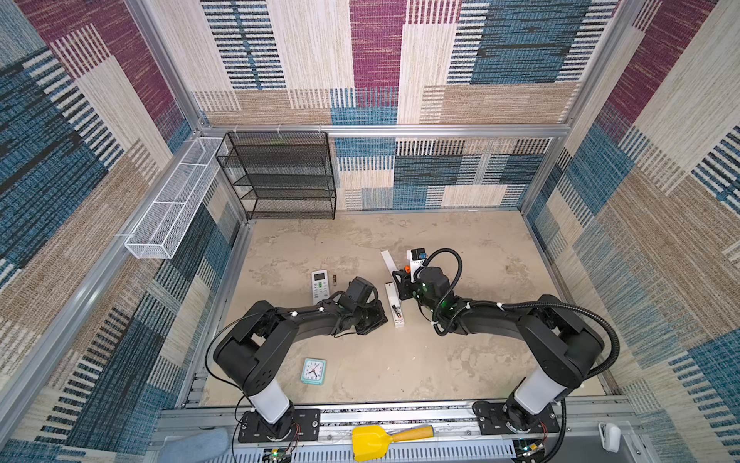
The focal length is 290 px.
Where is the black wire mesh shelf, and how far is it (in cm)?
(275, 175), 112.9 cm
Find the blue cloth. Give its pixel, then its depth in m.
(196, 446), 0.685 m
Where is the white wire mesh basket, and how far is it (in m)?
(157, 236), 0.709 m
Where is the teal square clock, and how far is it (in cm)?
(313, 369), 81.6 cm
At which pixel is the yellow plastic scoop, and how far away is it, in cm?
(370, 443), 71.2 cm
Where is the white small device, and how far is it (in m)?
(610, 435), 0.704 m
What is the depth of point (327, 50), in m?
0.80
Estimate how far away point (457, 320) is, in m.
0.67
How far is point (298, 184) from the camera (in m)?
1.17
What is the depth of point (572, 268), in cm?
100.0
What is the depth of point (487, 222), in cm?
121.3
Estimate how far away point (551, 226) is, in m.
1.11
